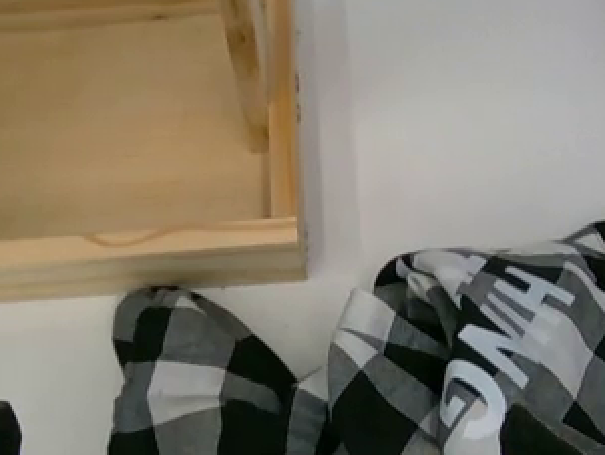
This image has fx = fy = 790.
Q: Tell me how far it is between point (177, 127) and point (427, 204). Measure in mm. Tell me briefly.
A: approx 179 mm
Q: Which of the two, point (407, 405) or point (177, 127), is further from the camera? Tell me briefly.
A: Point (177, 127) is further.
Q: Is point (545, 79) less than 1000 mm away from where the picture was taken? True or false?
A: true
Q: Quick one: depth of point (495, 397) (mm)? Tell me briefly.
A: Roughly 335 mm from the viewpoint.
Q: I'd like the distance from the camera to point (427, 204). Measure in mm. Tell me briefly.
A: Its depth is about 514 mm.
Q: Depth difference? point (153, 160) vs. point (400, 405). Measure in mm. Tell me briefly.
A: Looks like 172 mm.
